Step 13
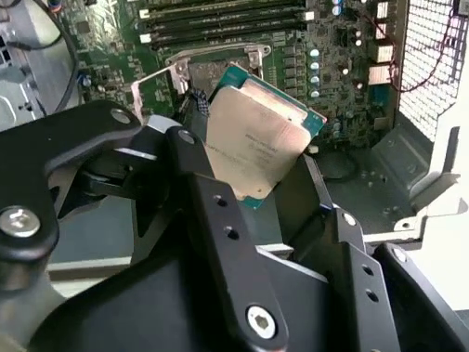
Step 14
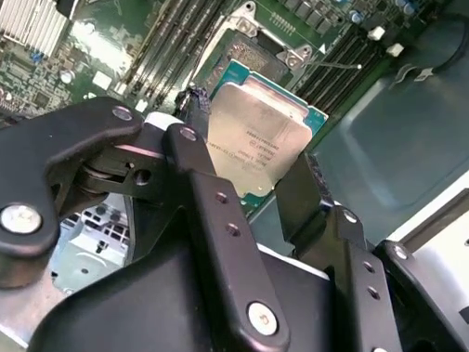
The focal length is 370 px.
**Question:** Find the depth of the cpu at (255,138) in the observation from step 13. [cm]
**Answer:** 15.1 centimetres

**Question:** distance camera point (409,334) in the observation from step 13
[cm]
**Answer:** 10.3 centimetres

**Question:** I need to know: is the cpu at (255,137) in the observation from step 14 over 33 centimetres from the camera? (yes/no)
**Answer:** No

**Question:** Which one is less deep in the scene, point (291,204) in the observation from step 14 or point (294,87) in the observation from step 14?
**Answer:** Point (291,204) in the observation from step 14

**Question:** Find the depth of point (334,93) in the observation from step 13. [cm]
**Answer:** 37.6 centimetres

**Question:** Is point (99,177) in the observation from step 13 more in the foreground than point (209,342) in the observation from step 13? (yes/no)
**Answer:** No

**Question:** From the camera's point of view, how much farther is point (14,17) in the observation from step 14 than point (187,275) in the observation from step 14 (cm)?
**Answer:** 19.3 centimetres

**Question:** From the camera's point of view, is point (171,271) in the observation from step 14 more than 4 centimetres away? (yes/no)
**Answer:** Yes

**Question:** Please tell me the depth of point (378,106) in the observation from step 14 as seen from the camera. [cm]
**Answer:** 29.4 centimetres

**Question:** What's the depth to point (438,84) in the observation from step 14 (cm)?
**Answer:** 24.5 centimetres

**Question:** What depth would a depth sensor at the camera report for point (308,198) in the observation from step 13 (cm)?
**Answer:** 14.0 centimetres

